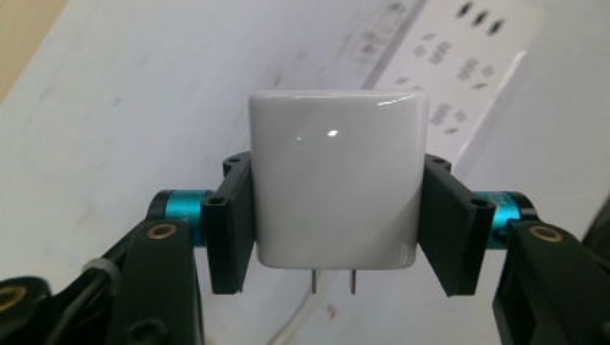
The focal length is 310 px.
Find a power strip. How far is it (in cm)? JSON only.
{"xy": [469, 38], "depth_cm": 24.9}
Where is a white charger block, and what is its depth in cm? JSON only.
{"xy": [340, 140], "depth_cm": 8.8}
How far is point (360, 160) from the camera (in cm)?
9.0
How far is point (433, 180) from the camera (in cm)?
8.9
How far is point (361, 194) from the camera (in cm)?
9.2
